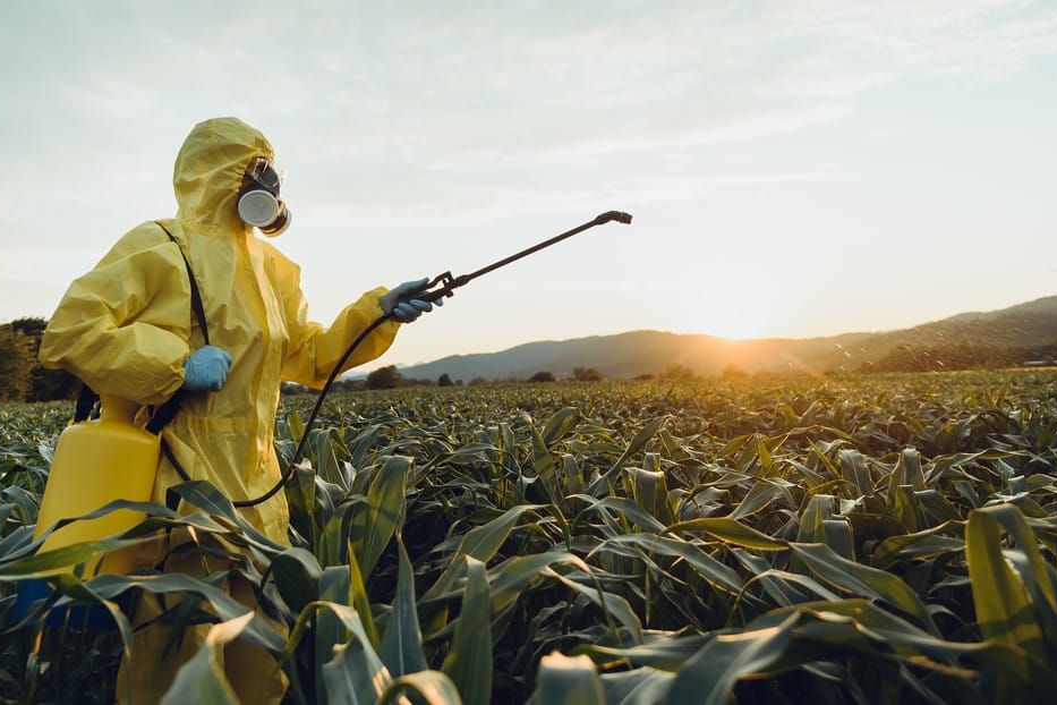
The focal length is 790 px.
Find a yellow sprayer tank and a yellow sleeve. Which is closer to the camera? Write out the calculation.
Yellow sprayer tank: at (100, 481), depth ≈ 177.0 cm
Yellow sleeve: at (126, 322), depth ≈ 199.9 cm
Compare the depths: 177.0 < 199.9
Answer: yellow sprayer tank
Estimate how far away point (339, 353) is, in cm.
247.5
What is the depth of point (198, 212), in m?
2.178
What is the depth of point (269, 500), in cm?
211.2
